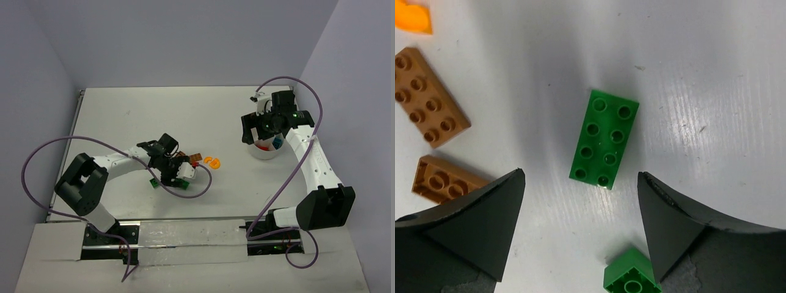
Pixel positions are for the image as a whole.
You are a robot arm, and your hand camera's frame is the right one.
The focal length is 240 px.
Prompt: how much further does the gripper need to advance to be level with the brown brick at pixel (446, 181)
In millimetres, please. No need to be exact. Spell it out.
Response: twelve millimetres

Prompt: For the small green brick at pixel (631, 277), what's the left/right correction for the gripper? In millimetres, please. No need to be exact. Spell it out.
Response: right thirty-seven millimetres

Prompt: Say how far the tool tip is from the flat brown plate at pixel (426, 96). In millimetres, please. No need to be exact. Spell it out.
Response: one hundred twenty millimetres

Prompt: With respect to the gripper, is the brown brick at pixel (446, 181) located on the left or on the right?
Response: left

